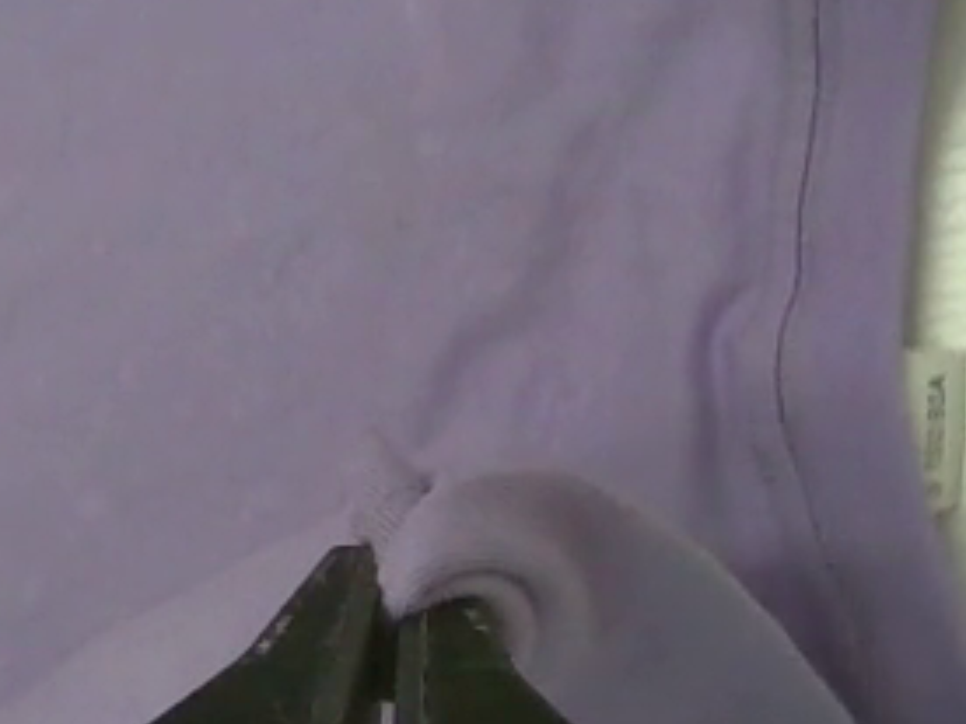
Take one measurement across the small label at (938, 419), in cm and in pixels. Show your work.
True size ~ 2.4 cm
Edges: (938, 351), (938, 512)
Size in pixels = 512 - 351 = 161 px
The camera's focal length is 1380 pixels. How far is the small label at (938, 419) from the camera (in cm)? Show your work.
Depth = focal length * true size / size in pixels = 1380 * 2.4 / 161 = 20.6 cm
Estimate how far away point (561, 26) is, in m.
0.228
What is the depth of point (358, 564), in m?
0.140
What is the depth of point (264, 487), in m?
0.263
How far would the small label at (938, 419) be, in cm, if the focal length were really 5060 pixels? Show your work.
Depth = focal length * true size / size in pixels = 5060 * 2.4 / 161 = 75.4 cm
